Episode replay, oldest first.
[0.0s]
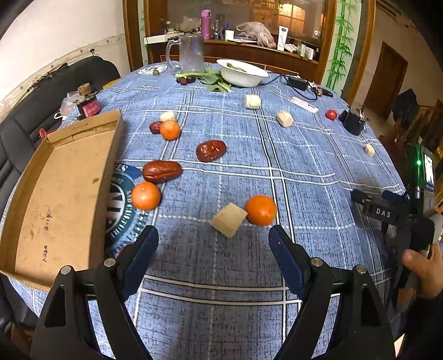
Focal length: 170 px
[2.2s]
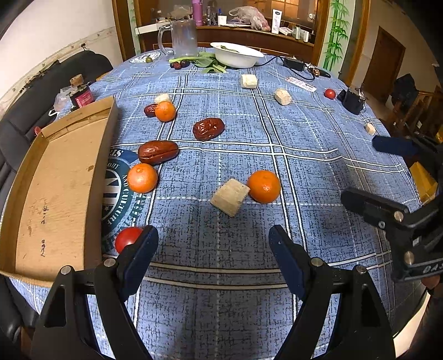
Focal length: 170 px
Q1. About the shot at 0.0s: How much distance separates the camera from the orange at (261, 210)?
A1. Estimated at 16.5 cm.

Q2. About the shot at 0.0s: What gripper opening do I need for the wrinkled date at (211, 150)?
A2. About 2.7 cm across.

